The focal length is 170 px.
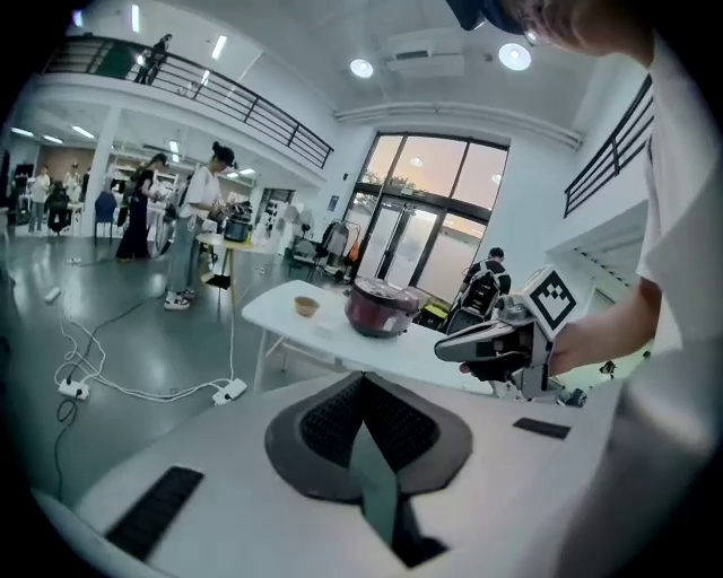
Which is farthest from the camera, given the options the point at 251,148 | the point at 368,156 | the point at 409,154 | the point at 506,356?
the point at 368,156

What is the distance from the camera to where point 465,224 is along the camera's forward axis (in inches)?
123.78

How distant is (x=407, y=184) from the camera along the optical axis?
370.9 centimetres

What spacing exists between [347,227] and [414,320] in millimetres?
2825

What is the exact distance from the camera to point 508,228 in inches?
96.49

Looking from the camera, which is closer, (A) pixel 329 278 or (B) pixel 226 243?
(B) pixel 226 243

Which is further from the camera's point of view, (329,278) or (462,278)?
(329,278)

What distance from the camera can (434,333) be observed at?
3.723ft

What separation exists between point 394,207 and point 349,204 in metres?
1.343

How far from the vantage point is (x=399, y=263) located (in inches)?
152.72

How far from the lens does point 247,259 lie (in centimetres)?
342.2

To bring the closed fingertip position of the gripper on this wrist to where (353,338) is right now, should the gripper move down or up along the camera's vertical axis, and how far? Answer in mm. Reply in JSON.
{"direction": "down", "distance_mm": 149}

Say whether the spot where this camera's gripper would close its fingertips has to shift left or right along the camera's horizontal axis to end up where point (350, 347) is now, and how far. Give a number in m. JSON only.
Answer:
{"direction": "left", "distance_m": 0.056}

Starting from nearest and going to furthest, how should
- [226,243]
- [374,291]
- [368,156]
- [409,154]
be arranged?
[374,291] → [226,243] → [409,154] → [368,156]

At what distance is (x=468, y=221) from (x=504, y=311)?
3.833m

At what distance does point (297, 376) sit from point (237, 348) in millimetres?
563

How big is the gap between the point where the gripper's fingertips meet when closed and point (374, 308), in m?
0.551

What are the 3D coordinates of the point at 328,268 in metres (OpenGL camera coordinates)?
(-0.943, 0.585, -4.510)

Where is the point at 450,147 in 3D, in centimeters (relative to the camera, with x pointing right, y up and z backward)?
(210.2, 345.9, -315.4)

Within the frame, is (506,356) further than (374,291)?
No

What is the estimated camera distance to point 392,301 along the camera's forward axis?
0.658 m

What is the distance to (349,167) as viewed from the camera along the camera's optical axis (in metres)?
4.173

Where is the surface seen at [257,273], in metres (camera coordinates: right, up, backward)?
(-1.956, 0.296, -2.846)

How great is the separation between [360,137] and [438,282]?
4.654 m

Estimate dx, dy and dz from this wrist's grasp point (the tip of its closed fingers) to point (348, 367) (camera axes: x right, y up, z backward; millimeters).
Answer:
(-94, -400, -832)

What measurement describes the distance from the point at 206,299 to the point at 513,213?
15.945 feet

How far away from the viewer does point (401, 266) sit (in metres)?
3.855
